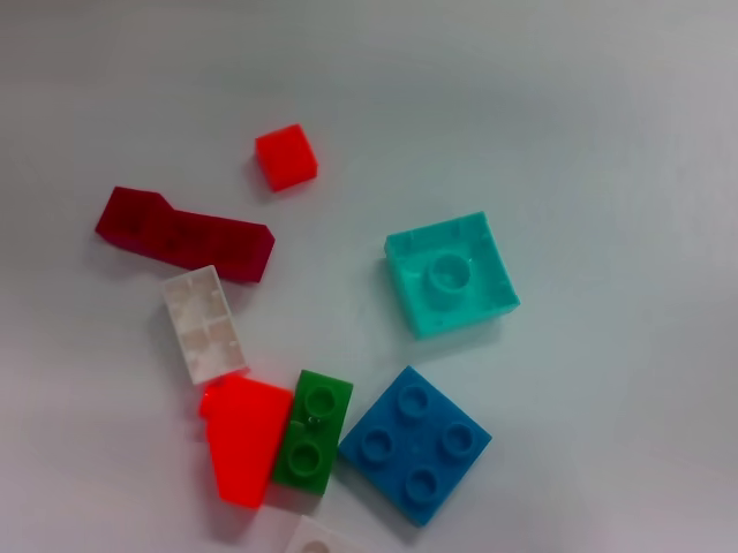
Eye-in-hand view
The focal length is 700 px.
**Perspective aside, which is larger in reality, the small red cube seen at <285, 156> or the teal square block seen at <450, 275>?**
teal square block

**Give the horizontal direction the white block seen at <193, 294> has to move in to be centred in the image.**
right

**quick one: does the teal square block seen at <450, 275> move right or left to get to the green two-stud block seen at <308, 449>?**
left

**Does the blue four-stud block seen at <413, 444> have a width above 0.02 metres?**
yes

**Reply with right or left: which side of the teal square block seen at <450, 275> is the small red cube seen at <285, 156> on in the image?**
left

